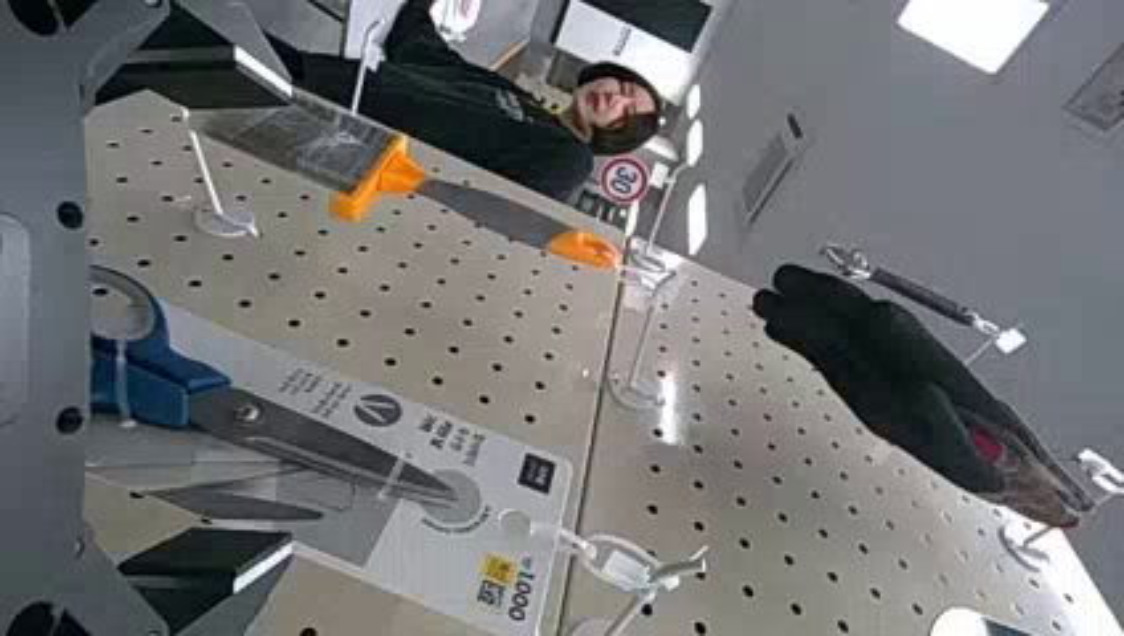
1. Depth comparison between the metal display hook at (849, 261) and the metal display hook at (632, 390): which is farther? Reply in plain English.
The metal display hook at (849, 261) sits farther back.
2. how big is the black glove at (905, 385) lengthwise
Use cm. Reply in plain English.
My estimate is 22.7 cm.
